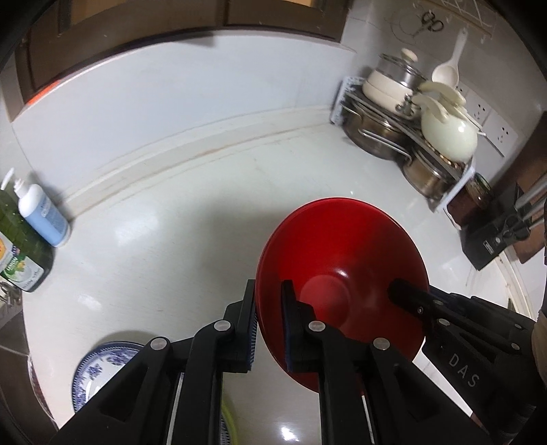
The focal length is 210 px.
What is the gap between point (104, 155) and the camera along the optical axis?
264 mm

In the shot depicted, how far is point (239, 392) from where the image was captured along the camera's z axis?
0.193 meters

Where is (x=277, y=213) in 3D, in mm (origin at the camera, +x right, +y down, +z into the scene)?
(10, -30, 340)

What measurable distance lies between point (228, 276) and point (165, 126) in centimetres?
28.4

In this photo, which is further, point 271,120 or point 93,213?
point 271,120

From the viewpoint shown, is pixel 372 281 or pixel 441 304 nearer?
pixel 441 304

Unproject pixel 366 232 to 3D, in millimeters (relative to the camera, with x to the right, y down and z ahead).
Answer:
(69, 0, 140)

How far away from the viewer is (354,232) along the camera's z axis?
0.468ft

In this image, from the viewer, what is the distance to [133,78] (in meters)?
0.200

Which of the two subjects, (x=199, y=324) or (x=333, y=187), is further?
(x=333, y=187)

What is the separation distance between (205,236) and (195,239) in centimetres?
1.7

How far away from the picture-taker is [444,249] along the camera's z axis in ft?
1.163

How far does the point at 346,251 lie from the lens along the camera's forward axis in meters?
0.151

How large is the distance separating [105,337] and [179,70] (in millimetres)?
414

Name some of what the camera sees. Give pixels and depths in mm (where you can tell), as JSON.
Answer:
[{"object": "red bowl", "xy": [342, 274], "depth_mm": 156}, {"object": "black box", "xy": [492, 236]}, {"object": "blue-and-white plate", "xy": [99, 370]}]

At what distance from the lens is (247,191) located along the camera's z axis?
1.178ft

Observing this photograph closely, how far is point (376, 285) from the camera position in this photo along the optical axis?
0.467 ft

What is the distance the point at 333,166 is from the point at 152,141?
37.4 centimetres
